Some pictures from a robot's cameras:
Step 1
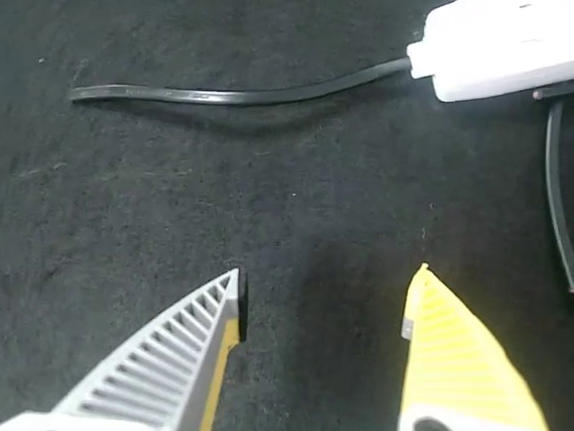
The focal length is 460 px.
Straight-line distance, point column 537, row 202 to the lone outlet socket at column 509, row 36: 5.5 cm.
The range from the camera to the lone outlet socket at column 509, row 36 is 14.9 cm.
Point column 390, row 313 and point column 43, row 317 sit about 12.2 cm from each other.
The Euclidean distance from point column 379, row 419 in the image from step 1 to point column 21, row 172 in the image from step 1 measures 15.6 cm.
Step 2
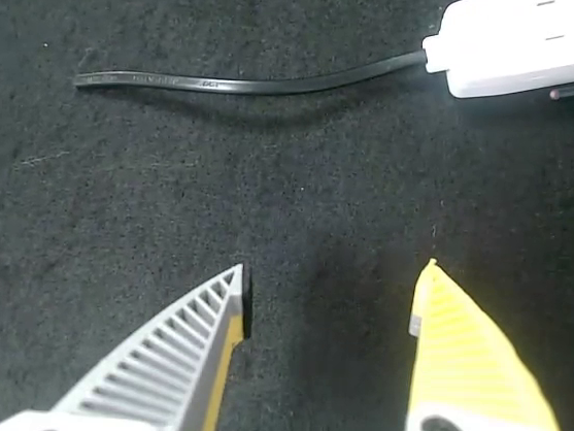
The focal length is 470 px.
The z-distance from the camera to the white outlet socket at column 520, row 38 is 14.8 cm.
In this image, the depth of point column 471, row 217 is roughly 15.9 cm.
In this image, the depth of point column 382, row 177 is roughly 16.3 cm.
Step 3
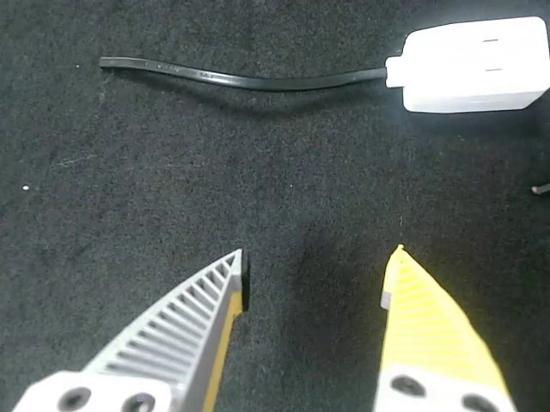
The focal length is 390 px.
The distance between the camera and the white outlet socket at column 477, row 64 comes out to 14.6 cm.
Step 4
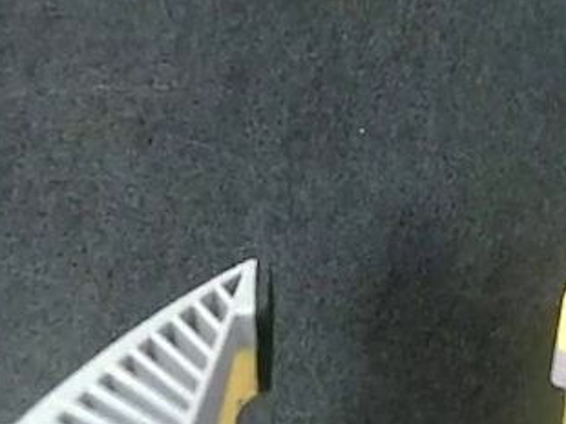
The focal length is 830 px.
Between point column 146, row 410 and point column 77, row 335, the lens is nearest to point column 146, row 410.
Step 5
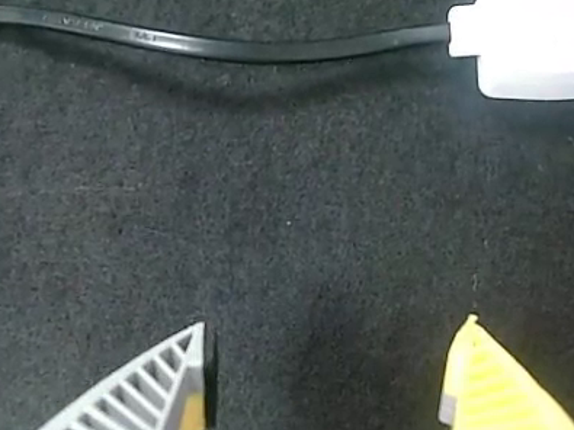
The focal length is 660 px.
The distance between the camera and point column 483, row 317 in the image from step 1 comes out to 15.5 cm.
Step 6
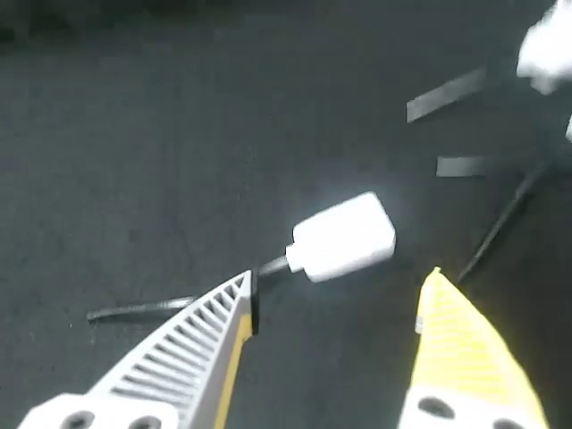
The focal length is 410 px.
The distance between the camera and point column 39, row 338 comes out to 23.8 cm.
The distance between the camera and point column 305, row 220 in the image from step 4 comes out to 16.2 cm.
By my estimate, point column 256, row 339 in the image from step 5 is 15.8 cm from the camera.
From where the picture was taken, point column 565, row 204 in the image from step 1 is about 15.9 cm away.
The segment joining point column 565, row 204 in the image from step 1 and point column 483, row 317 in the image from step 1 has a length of 4.7 cm.
